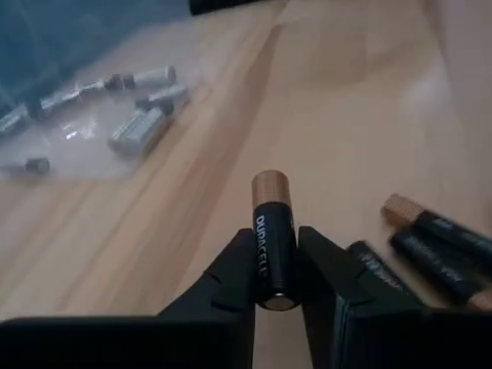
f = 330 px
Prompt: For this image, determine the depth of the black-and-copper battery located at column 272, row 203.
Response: 11cm, roughly.

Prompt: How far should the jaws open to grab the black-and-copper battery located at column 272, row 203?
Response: Maybe 1cm.

